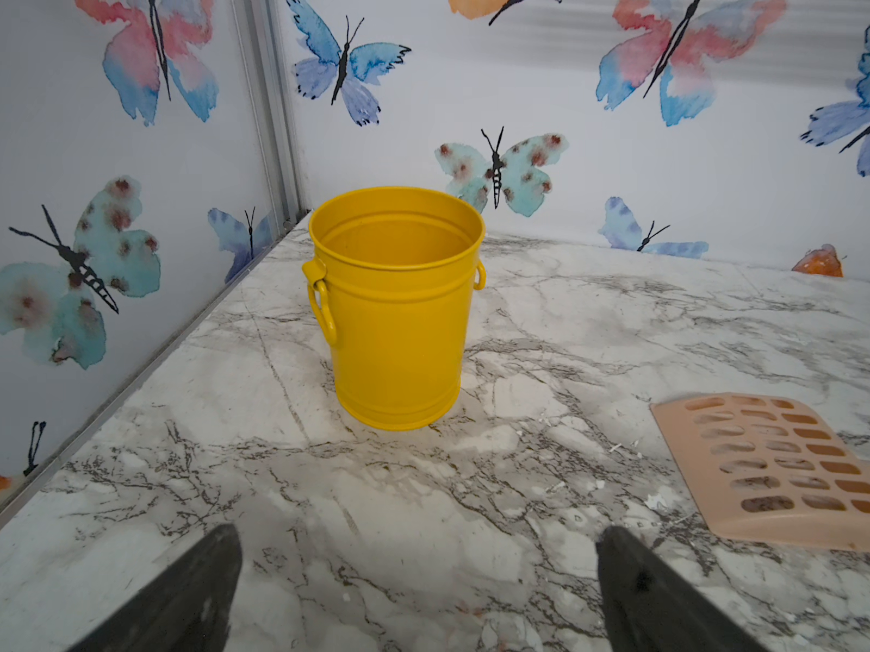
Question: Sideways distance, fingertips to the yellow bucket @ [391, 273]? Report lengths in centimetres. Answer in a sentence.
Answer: With respect to the gripper tips, the lateral displacement of the yellow bucket @ [391, 273] is 1.1 centimetres left.

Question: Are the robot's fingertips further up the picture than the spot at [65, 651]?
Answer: Yes.

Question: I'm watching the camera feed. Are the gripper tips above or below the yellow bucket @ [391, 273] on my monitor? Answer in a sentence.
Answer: The gripper tips appear below the yellow bucket @ [391, 273] in the picture.

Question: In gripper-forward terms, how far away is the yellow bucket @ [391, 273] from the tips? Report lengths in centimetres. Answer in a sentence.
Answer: The approach depth from the fingertips to the yellow bucket @ [391, 273] is about 10.0 centimetres.

